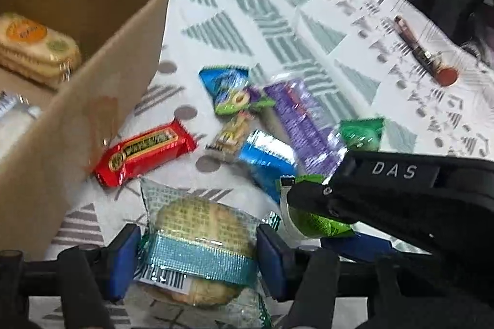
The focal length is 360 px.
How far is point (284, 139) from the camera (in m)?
0.27
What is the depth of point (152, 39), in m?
0.21
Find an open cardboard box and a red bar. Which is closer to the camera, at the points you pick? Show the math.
Open cardboard box: at (87, 134), depth ≈ 16.6 cm
Red bar: at (144, 153), depth ≈ 22.7 cm
Depths: 16.6 < 22.7
Closer to the camera: open cardboard box
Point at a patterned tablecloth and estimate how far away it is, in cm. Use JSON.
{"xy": [251, 18], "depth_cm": 38.5}
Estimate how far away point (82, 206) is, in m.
0.21
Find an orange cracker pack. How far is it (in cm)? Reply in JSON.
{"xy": [34, 47], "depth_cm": 22.8}
